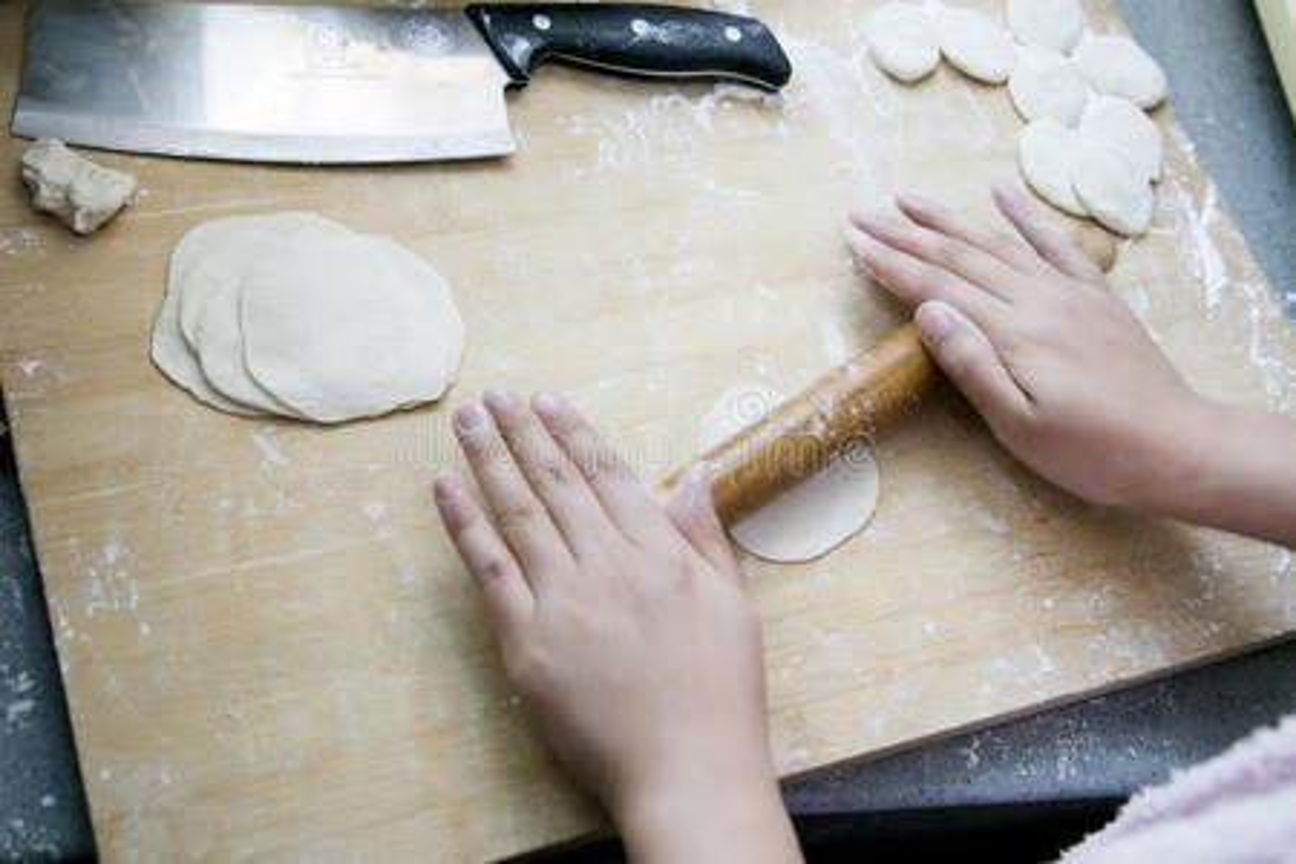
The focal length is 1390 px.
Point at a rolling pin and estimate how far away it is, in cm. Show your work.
Location: (830, 416)
Edges: (663, 491), (1107, 237)
Span in the image = sqrt((1107 - 663)^2 + (491 - 237)^2) = 512 px
Physical span: about 24.0 cm
Distance from the camera = focal length * physical span / span in the image = 1390 * 24.0 / 512 = 65.2 cm
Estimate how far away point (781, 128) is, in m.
0.775
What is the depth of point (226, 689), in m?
0.593
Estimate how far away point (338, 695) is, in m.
0.601
